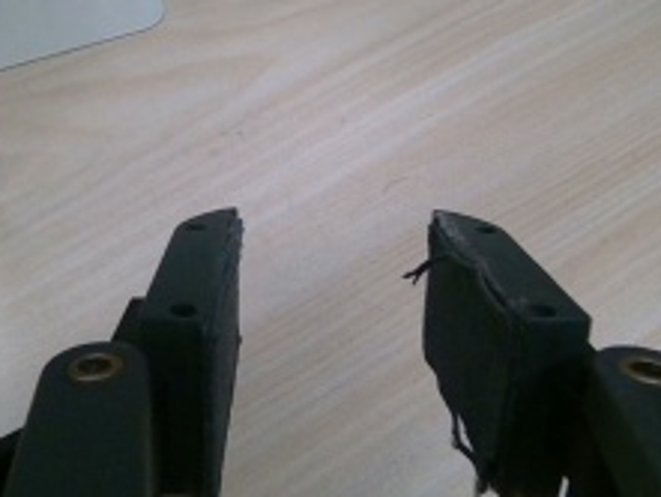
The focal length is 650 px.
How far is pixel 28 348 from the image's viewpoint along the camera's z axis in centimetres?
15.5

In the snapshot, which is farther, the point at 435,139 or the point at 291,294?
the point at 435,139

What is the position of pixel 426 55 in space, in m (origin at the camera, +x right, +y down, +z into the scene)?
(0.032, -0.065, 0.220)

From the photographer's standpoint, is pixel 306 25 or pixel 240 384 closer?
pixel 240 384

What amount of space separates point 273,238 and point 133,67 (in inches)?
2.94

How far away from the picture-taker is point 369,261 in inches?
7.09

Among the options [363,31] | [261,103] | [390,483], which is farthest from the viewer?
[363,31]

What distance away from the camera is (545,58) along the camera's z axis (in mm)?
227

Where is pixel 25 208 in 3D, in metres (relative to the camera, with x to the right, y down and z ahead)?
(-0.084, -0.011, 0.172)

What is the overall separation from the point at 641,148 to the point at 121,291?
0.166 metres

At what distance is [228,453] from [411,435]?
0.044m

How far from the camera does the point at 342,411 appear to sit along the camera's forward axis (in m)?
0.160

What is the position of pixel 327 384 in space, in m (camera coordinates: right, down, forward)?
(-0.001, 0.034, 0.162)

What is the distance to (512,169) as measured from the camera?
20.2cm

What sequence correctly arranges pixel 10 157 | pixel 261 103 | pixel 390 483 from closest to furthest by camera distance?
1. pixel 390 483
2. pixel 10 157
3. pixel 261 103

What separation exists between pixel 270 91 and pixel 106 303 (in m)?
0.085

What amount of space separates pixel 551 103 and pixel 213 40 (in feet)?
0.370

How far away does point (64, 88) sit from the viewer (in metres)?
0.193

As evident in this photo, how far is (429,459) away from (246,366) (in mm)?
49

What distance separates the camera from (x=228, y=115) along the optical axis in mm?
197

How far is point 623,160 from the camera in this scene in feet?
0.690

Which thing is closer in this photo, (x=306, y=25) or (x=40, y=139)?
(x=40, y=139)

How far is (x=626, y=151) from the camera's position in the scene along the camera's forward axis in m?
0.212
